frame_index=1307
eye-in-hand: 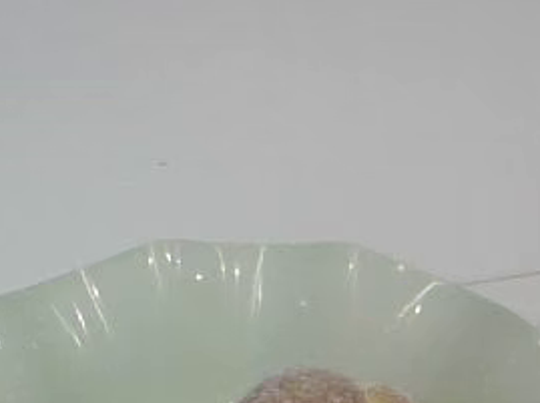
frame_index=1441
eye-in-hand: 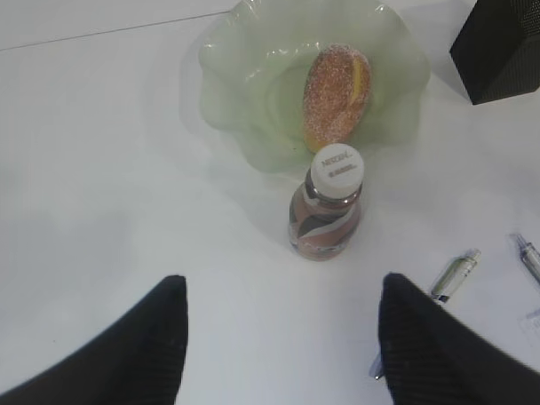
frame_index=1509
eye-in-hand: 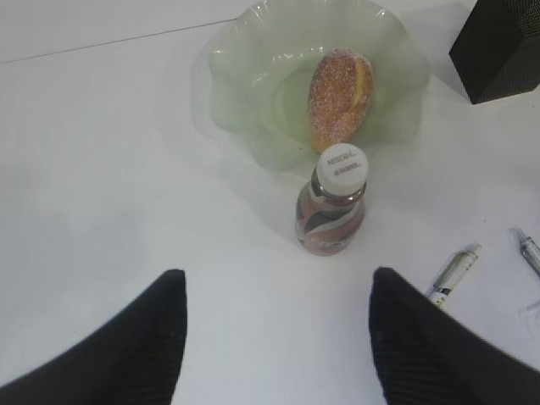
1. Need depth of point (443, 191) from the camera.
16.7 inches
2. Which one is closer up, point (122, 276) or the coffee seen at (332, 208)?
the coffee seen at (332, 208)
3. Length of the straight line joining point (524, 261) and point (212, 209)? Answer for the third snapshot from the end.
6.2 inches
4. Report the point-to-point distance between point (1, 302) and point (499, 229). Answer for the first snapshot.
10.2 inches
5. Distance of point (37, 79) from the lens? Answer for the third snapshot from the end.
27.0 inches
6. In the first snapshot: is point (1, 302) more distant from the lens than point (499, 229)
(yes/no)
no
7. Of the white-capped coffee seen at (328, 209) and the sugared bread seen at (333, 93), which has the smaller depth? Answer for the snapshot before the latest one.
the white-capped coffee
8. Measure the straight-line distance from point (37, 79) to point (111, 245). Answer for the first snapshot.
9.8 inches
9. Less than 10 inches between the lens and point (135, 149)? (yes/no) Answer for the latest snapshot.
no
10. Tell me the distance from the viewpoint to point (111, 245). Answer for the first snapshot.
18.8 inches
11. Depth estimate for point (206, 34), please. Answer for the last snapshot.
19.4 inches
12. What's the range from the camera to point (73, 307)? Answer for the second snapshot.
15.6 inches
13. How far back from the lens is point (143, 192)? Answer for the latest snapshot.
17.1 inches
